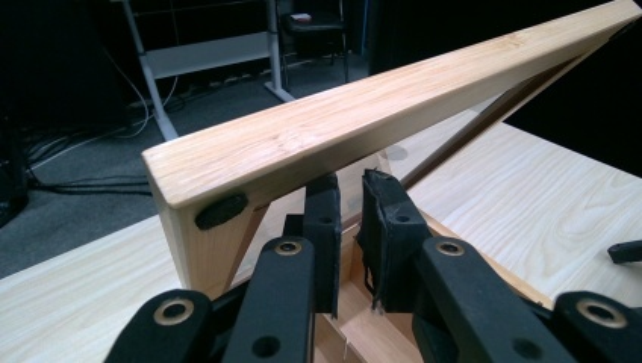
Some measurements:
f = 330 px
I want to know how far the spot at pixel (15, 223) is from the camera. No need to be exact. About 1.3 meters
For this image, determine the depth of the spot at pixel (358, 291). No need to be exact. About 0.3 meters
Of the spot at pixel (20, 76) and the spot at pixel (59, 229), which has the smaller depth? The spot at pixel (59, 229)
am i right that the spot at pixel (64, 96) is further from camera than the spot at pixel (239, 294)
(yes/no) Yes
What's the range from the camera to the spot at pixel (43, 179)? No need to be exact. About 1.5 meters
